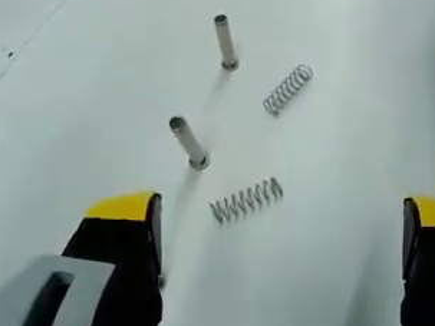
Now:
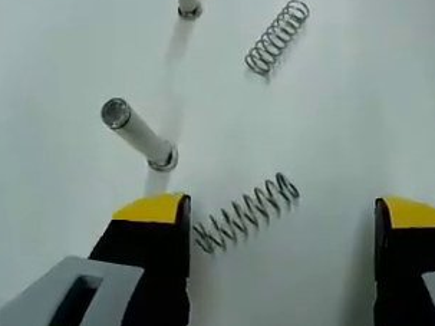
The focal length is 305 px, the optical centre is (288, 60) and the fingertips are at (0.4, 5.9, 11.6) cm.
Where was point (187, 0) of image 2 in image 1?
[228, 57]
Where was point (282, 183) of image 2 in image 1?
[273, 183]
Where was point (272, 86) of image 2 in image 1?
[280, 123]
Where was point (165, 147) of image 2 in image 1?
[202, 152]
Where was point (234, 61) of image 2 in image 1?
[256, 102]
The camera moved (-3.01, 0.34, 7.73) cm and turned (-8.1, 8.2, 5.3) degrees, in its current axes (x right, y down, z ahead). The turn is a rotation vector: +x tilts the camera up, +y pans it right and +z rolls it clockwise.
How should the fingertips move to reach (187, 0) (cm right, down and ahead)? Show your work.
In image 1: (228, 57)
Lens distortion: too large to triangulate
Depth by eye ≈ 18.6 cm
Right of the camera ≈ -6.5 cm
Down from the camera ≈ -3.9 cm
Offset = (right, down, depth) - fingertips = (-6.5, -3.9, 18.6) - (0.4, 5.9, 11.6) = (-6.9, -9.8, 7.0) cm
Between the fingers? no
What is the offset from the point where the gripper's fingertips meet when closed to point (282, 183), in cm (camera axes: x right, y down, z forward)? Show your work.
In image 1: (273, 183)
Lens distortion: too large to triangulate
Depth by eye ≈ 14.0 cm
Right of the camera ≈ -0.3 cm
Down from the camera ≈ 5.9 cm
Offset = (right, down, depth) - fingertips = (-0.3, 5.9, 14.0) - (0.4, 5.9, 11.6) = (-0.7, 0.0, 2.4) cm
Between the fingers? no
